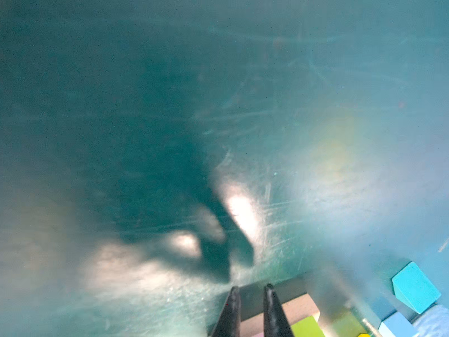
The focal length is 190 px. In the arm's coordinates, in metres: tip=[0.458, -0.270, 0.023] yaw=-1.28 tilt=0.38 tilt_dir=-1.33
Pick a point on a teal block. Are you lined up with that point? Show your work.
Teal block: at (416, 291)
Where the gripper would land: (241, 279)
Error right in the image ≈ 0.187 m
Error up in the image ≈ -0.093 m
Image right, in the arm's axes = (cos(yaw), sin(yaw)) = (cos(-1.28), sin(-1.28)) = (0.287, -0.958)
Image up, in the arm's axes = (-sin(yaw), cos(yaw)) = (0.958, 0.287)
Move = error right × image right + error up × image up = 0.187 × (0.287, -0.958) + (-0.093) × (0.958, 0.287) = (-0.035, -0.206) m
Goal = tip + move = (0.458, -0.270) + (-0.035, -0.206) = (0.423, -0.476) m
Length of the move = √((-0.035)² + (-0.206)²) = 0.209 m
Lined up (within 0.02 m)? 0.209 ≥ 0.02, so no
